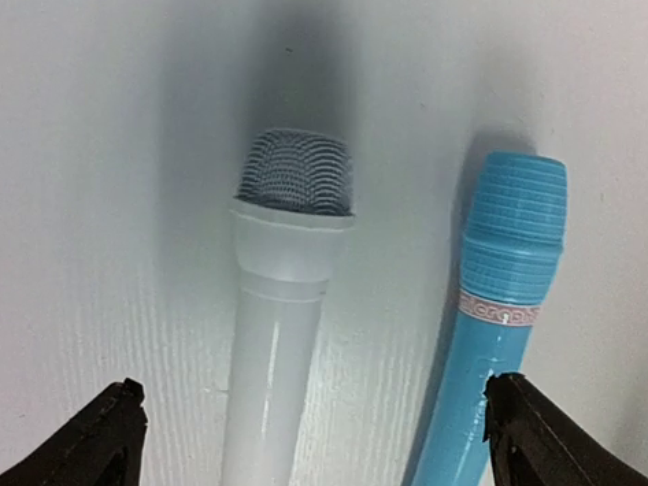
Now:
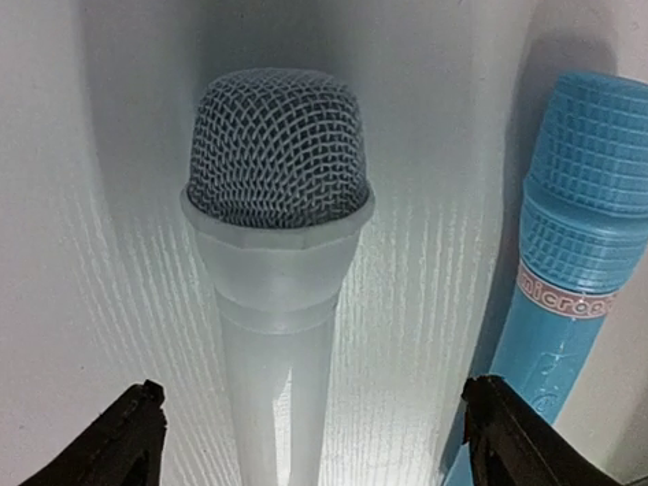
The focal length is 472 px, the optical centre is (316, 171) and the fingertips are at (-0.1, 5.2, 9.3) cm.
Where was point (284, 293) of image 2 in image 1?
[292, 264]
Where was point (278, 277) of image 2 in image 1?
[290, 249]
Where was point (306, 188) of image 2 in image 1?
[315, 190]
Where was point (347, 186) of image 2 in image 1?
[341, 199]
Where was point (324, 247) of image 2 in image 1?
[323, 231]
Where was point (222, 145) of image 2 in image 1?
[267, 161]
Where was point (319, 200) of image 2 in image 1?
[323, 200]
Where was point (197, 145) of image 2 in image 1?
[251, 163]
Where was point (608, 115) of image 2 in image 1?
[521, 173]
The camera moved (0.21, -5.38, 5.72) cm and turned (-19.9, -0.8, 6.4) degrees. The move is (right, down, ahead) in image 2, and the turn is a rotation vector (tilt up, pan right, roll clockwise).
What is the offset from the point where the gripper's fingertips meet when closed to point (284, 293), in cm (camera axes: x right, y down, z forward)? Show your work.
In image 1: (292, 264)
Lens distortion: small
Corrected for the turn = (292, 264) rotated by (19.9, 0.8, -6.4) degrees = (300, 100)
Parallax in y = 100 - 293 = -193 px
Pixels from centre = 100 - 171 = -71 px
Depth = (focal length * move down - pixels from centre * move ahead) / parallax = (472 * (-5.38) - (-71) * 5.72) / (-193) = (-2539.36 - (-406.12)) / (-193) = -2133.24 / (-193) = 11.1 cm
Right of the camera = (x - centre x) * depth / focal length = (284 - 316) * 11.1 / 472 = -0.8 cm
Down from the camera = (y - centre y) * depth / focal length = (293 - 171) * 11.1 / 472 = 2.9 cm
From the fingertips = (right, down, depth) - fingertips = (-0.8, 2.9, 11.1) - (-0.1, 5.2, 9.3) = (-0.7, -2.3, 1.8) cm
Would the fingertips close on that exact spot? no
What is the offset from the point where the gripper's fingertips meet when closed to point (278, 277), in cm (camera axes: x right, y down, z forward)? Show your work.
In image 1: (290, 249)
Lens distortion: small
Corrected for the turn = (290, 249) rotated by (19.9, 0.8, -6.4) degrees = (296, 86)
Parallax in y = 86 - 277 = -191 px
Pixels from centre = 86 - 171 = -85 px
Depth = (focal length * move down - pixels from centre * move ahead) / parallax = (472 * (-5.38) - (-85) * 5.72) / (-191) = (-2539.36 - (-486.2)) / (-191) = -2053.16 / (-191) = 10.7 cm
Right of the camera = (x - centre x) * depth / focal length = (278 - 316) * 10.7 / 472 = -0.9 cm
Down from the camera = (y - centre y) * depth / focal length = (277 - 171) * 10.7 / 472 = 2.4 cm
From the fingertips = (right, down, depth) - fingertips = (-0.9, 2.4, 10.7) - (-0.1, 5.2, 9.3) = (-0.8, -2.8, 1.4) cm
Would the fingertips close on that exact spot? no
